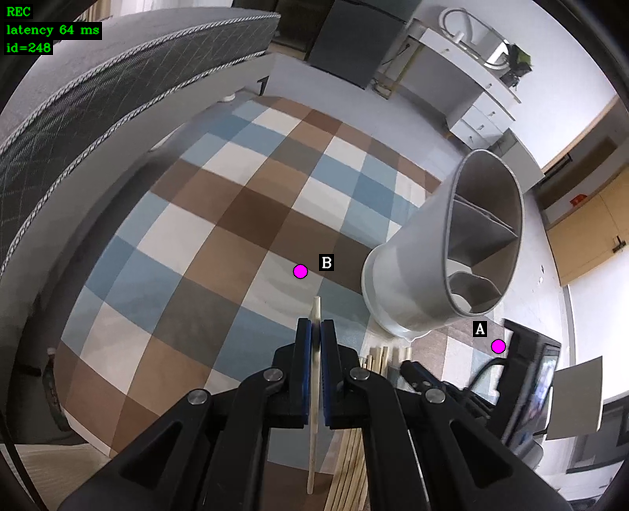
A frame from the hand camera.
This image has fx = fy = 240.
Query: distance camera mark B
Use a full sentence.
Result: Mark B sits 250 mm from the camera.
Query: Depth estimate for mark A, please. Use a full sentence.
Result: The depth of mark A is 315 mm.
